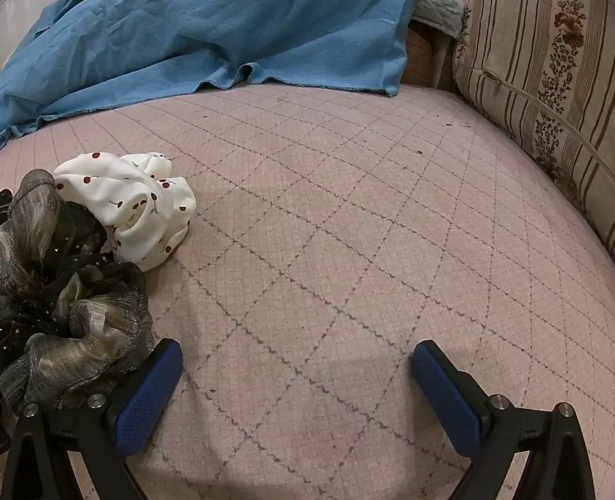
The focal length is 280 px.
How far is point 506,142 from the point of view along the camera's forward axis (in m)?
0.303

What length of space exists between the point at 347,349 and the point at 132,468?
4.18 inches

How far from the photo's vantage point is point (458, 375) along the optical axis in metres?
0.077

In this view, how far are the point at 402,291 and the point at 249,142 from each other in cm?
16.8

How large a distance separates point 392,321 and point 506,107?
16.84 inches

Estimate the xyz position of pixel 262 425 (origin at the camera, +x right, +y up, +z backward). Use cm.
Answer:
(-1.7, -6.6, -8.8)

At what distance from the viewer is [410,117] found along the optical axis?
0.285 metres

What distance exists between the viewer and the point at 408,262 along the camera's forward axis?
0.470ft

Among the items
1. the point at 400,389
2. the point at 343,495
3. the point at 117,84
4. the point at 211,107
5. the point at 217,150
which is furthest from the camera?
the point at 117,84

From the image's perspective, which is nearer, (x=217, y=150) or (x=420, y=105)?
(x=217, y=150)

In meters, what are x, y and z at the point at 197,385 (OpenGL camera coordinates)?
(-0.044, -0.054, -0.095)

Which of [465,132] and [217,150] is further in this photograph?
[465,132]

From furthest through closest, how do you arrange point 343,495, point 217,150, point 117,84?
1. point 117,84
2. point 217,150
3. point 343,495

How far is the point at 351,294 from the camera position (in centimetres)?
12.9

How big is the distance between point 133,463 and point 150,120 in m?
0.316

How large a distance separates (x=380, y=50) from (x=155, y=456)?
49.4cm

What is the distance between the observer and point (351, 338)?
11.4cm

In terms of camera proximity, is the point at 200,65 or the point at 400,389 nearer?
the point at 400,389

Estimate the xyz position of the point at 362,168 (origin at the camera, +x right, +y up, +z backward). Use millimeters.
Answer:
(42, 61, -199)

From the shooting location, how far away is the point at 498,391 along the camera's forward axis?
0.093 meters

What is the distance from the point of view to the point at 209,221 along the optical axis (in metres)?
0.155

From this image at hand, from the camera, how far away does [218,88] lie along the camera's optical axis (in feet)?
1.048

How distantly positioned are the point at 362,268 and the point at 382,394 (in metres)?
0.064
